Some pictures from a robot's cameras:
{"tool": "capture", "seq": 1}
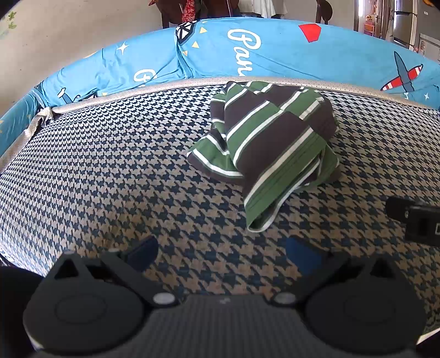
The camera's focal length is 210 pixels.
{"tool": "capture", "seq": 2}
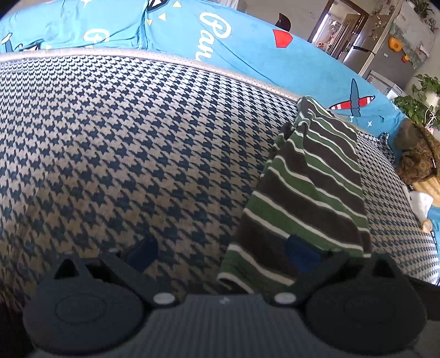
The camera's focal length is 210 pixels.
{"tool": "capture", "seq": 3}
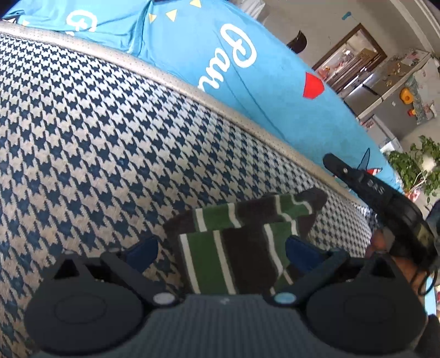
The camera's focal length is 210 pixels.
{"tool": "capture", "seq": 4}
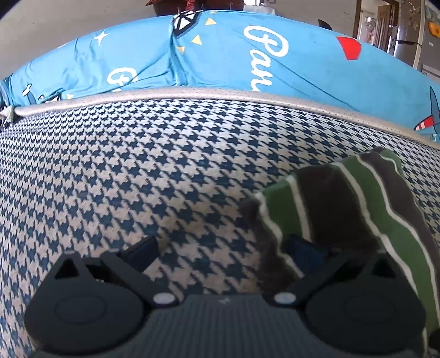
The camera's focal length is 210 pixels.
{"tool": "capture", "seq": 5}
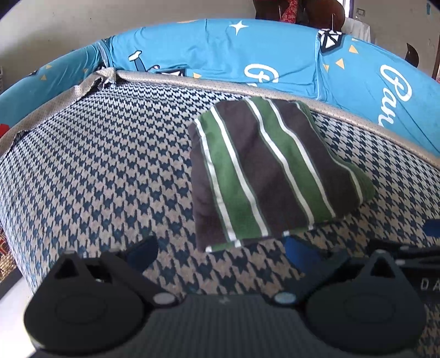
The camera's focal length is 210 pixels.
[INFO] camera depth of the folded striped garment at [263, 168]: 213 millimetres
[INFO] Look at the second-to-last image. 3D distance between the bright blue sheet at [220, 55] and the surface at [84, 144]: 276 millimetres
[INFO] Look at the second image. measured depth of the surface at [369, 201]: 310 millimetres
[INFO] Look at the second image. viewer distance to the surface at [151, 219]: 169 millimetres
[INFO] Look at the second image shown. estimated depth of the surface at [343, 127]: 413 millimetres
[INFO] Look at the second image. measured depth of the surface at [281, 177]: 242 millimetres
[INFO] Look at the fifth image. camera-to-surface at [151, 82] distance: 472 millimetres
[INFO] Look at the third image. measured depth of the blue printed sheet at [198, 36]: 273 millimetres
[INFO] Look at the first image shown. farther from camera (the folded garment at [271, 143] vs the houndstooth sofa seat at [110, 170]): the houndstooth sofa seat
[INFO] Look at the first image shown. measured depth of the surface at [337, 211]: 225 millimetres
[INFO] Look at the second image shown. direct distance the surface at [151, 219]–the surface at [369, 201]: 360 millimetres
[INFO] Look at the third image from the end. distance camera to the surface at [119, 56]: 254 millimetres
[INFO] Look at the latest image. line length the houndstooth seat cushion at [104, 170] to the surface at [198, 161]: 149 millimetres
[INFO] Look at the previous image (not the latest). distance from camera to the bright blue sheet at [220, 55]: 318 millimetres
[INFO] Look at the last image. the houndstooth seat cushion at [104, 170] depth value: 264 millimetres
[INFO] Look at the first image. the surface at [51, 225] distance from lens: 256 millimetres
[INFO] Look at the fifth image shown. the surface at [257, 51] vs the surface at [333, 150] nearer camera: the surface at [333, 150]
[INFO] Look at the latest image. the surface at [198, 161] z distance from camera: 235 millimetres
